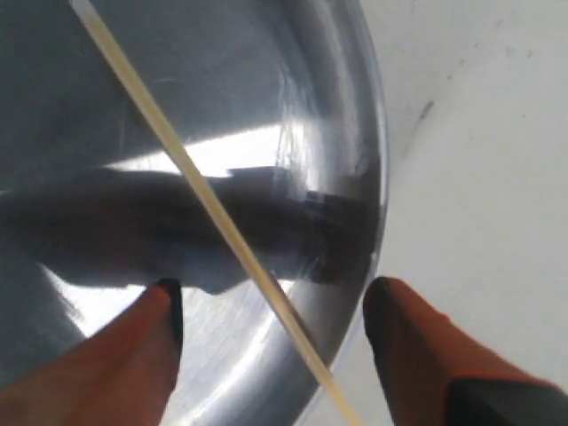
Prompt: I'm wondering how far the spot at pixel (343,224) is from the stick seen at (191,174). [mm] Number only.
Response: 55

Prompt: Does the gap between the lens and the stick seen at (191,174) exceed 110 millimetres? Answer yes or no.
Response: yes

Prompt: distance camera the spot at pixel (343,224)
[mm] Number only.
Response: 153

